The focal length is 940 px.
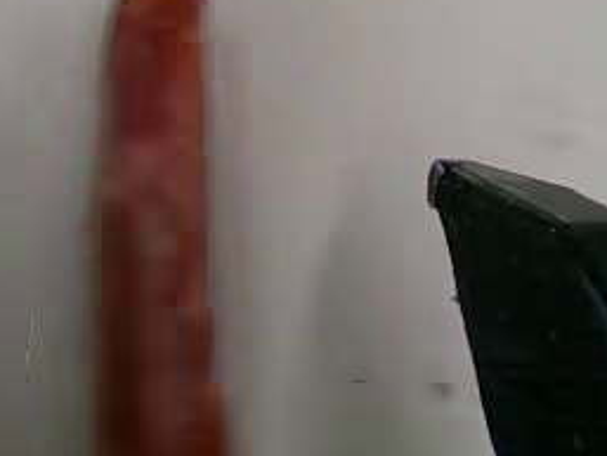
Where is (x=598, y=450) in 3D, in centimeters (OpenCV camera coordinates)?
(2.2, 1.6, 7.5)

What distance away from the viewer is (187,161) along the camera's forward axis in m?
0.131

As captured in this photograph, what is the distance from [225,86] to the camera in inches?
5.80

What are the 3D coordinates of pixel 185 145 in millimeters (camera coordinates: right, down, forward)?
(-17, -12, 131)

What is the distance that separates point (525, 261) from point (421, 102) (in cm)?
6.8

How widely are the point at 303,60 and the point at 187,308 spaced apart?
1.92 inches

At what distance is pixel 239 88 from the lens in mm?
147

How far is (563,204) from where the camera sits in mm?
88

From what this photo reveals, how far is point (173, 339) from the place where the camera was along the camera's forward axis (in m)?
0.121

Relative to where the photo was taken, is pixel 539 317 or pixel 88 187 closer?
pixel 539 317

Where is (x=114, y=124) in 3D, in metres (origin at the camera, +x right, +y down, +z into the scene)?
(-0.027, -0.015, 0.133)

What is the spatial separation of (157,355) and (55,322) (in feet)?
0.064

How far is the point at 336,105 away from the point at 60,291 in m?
0.052

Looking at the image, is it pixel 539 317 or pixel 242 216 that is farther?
pixel 242 216

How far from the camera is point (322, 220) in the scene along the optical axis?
14.1cm

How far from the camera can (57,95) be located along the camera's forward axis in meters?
0.144

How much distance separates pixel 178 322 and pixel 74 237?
24 millimetres

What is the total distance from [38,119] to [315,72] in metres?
0.045

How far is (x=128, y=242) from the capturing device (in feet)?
0.410

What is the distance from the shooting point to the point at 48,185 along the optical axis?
0.454ft
